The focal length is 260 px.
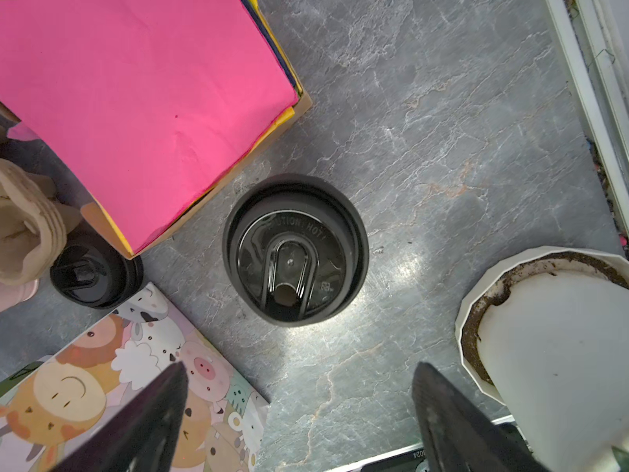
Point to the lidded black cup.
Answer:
[295,248]

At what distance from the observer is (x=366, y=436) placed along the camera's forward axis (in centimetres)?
34.5

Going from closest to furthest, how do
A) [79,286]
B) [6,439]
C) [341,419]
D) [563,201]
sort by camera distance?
[6,439] → [563,201] → [79,286] → [341,419]

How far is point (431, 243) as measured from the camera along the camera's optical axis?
26.5 centimetres

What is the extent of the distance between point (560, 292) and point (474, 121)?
149 millimetres

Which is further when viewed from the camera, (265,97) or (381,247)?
(381,247)

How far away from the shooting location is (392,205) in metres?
0.26

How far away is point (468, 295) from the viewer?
27.4 cm

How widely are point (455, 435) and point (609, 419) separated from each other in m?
0.14

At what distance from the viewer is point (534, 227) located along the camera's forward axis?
0.25 m

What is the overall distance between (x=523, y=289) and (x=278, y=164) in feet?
0.82

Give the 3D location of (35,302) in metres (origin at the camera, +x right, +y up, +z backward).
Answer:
(-0.370, -0.082, -0.326)

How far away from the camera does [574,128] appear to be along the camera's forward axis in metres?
0.23

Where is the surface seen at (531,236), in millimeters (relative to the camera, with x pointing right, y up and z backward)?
(197, 0, -256)

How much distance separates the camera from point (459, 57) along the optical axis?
0.22 metres

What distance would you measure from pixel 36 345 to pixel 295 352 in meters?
0.37

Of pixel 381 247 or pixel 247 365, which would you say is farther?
pixel 247 365

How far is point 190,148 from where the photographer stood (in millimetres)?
202
